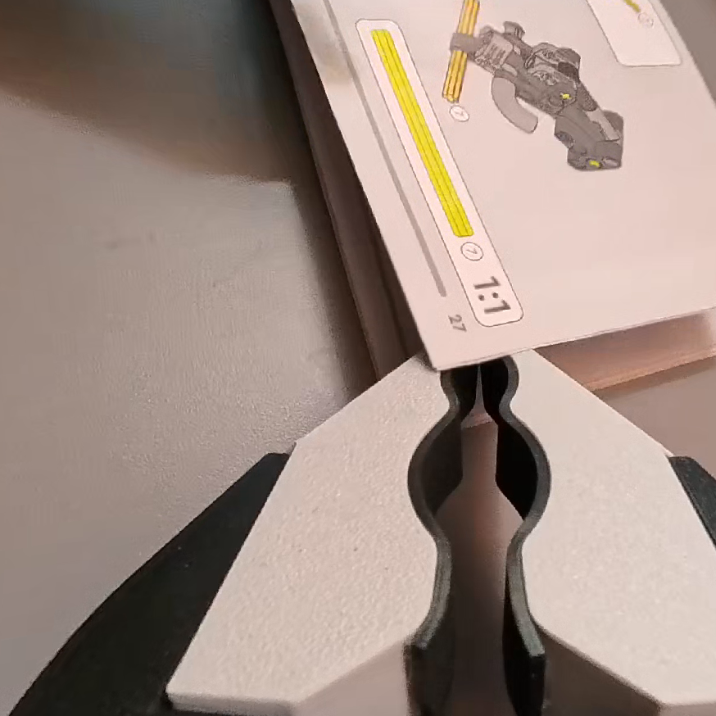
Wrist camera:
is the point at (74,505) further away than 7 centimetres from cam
Yes.
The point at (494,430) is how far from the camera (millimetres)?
The camera is 151 millimetres from the point at (494,430).
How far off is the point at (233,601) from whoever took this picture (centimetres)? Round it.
It's 8 centimetres away.
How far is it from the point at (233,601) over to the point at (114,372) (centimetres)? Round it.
They're about 8 centimetres apart.
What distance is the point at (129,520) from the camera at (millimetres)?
The camera is 132 millimetres from the point at (129,520).
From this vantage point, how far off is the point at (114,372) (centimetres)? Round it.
That's 14 centimetres.
